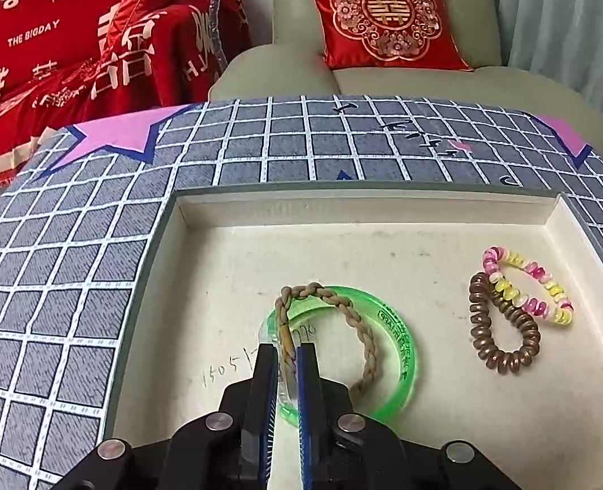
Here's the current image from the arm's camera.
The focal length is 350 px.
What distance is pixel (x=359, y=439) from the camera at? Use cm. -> Approximately 7.1 cm.
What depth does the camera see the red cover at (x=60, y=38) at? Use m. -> Maybe 0.988 m.
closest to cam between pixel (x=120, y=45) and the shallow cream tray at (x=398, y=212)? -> I'd say the shallow cream tray at (x=398, y=212).
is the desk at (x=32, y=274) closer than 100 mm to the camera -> No
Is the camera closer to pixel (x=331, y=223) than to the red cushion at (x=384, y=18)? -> Yes
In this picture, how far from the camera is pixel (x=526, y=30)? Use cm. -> Depth: 84.9 cm.
